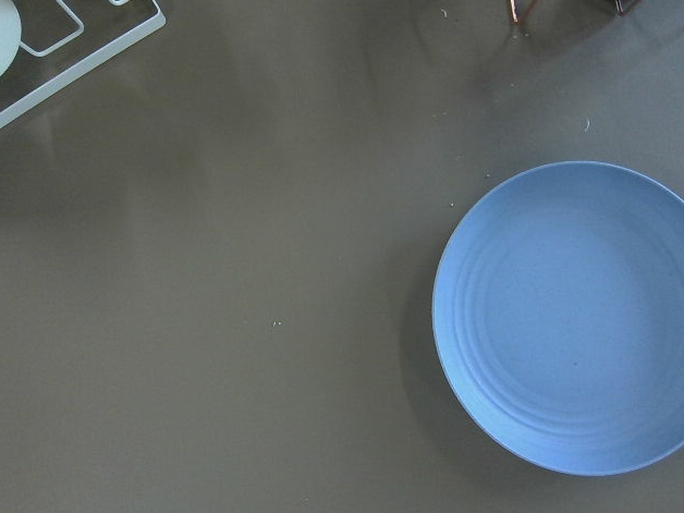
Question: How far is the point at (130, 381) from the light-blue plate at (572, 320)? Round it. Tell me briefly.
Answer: Best guess: 34 centimetres.

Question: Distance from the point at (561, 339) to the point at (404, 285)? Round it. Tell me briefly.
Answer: Close to 13 centimetres.

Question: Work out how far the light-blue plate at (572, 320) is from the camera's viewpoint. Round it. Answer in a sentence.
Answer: The light-blue plate at (572, 320) sits about 39 centimetres away.

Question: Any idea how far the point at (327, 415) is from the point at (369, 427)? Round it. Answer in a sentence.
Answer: They're about 3 centimetres apart.

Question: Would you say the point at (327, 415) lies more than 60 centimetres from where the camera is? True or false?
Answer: false

